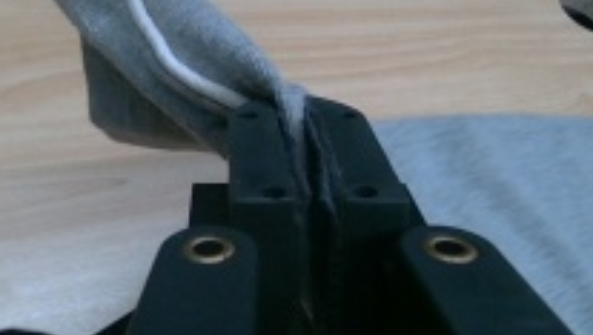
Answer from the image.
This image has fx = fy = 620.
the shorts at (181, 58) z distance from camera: 12.5 centimeters.
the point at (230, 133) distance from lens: 9.6 centimeters.
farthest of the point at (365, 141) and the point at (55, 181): The point at (55, 181).
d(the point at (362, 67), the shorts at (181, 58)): 26.2 centimeters.
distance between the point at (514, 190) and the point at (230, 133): 26.6 centimeters.
